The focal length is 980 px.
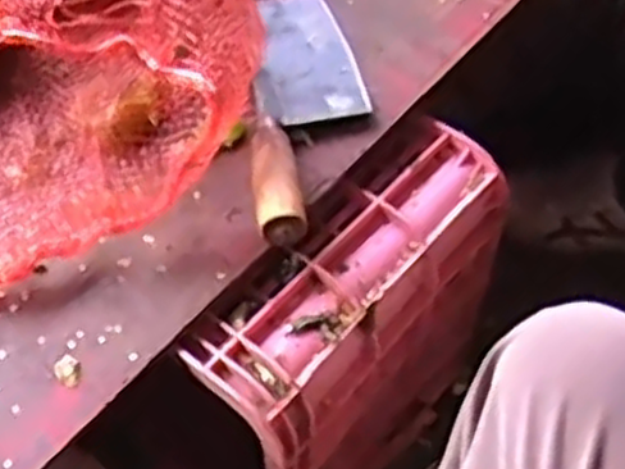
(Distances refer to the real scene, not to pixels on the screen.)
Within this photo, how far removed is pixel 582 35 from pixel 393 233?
458 millimetres

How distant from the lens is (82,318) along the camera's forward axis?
60.7cm

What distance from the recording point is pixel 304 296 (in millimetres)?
644

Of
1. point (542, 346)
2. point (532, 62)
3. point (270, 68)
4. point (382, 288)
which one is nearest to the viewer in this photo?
point (542, 346)

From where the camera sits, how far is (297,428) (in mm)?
614

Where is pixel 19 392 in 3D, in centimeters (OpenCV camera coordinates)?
(-17.4, 9.4, 57.5)

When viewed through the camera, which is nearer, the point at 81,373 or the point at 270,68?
the point at 81,373

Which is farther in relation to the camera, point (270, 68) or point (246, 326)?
point (270, 68)

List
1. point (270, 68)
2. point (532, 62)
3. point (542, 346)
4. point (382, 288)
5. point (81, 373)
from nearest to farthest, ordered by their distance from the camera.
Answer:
point (542, 346) < point (81, 373) < point (382, 288) < point (270, 68) < point (532, 62)

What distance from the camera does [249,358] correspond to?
2.002 feet

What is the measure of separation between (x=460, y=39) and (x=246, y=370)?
313 millimetres

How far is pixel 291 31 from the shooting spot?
757 millimetres

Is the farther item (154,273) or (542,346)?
(154,273)

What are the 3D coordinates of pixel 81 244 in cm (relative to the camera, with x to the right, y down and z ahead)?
(-14.6, 0.6, 61.3)

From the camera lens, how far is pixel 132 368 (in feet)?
1.92

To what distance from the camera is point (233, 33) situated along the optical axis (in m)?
0.67

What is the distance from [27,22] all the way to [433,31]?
312 mm

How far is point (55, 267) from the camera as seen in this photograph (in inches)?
24.84

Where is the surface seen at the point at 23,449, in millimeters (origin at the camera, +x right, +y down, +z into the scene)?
(-164, 122, 551)

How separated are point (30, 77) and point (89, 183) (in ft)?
0.41

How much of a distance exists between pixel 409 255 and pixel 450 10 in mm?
222

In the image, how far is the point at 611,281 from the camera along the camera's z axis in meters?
1.06

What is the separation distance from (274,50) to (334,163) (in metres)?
0.11
